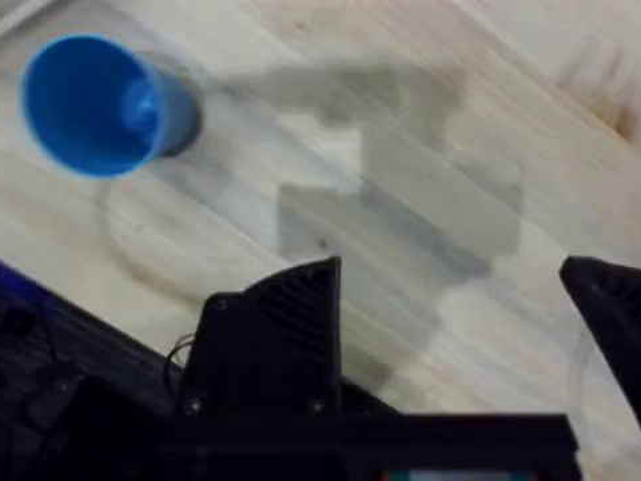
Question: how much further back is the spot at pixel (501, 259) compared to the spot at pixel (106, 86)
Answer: roughly 5.1 cm

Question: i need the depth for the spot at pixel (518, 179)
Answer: roughly 37.1 cm

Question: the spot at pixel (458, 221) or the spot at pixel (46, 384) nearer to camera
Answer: the spot at pixel (458, 221)

